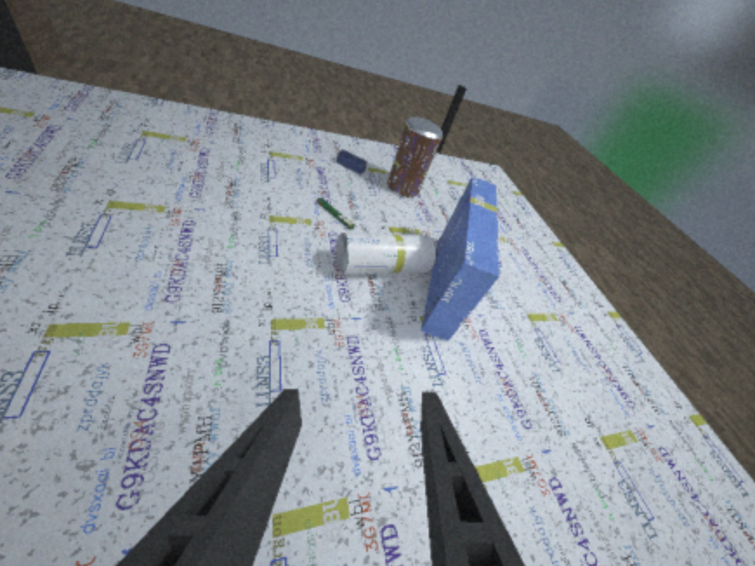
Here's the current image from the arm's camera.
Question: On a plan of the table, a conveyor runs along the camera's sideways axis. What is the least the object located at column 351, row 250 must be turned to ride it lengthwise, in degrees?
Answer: 15 deg

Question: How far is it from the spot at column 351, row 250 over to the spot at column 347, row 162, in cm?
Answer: 28.7 cm

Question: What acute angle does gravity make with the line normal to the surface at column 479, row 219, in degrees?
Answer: 0 deg

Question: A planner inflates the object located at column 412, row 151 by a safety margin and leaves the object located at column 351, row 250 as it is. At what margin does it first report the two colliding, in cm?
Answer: 15.6 cm

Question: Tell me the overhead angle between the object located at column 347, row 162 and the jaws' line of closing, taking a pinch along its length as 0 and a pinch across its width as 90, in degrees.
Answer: 22 deg

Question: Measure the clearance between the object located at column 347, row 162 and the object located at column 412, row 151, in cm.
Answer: 4.8 cm

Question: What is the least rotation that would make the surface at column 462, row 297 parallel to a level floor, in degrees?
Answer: 90 deg

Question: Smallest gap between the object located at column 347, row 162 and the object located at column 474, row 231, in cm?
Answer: 20.4 cm

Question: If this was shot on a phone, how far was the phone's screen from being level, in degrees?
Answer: 45 deg

